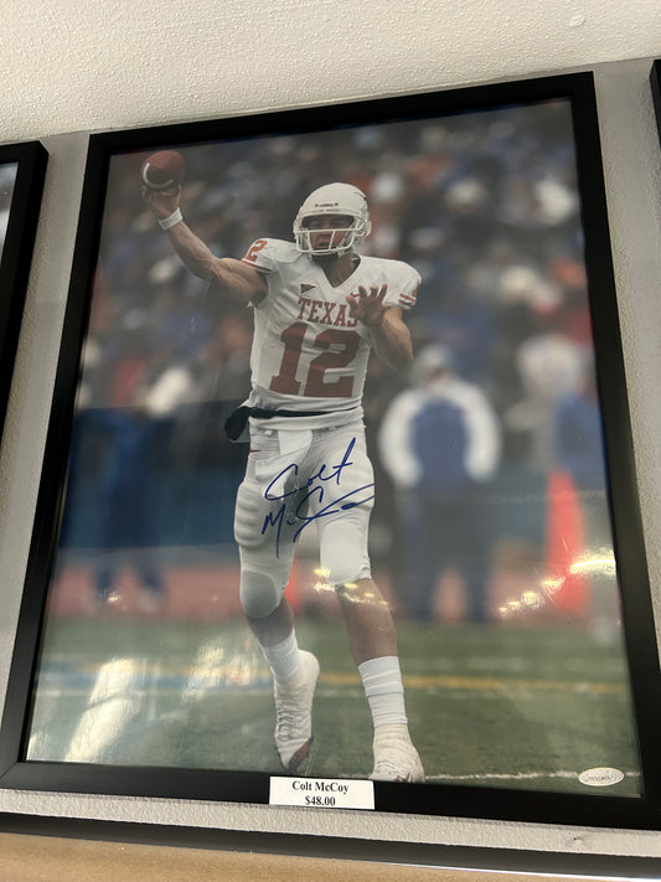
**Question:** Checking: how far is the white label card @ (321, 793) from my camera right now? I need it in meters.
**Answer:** roughly 0.623m

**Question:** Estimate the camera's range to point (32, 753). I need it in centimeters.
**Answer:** roughly 66.6cm

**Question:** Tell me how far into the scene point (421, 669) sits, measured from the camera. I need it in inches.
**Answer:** roughly 25.0in

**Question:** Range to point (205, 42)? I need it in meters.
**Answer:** roughly 0.756m

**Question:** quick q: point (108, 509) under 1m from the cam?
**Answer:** yes

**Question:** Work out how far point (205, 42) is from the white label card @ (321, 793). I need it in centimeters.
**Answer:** roughly 56.7cm

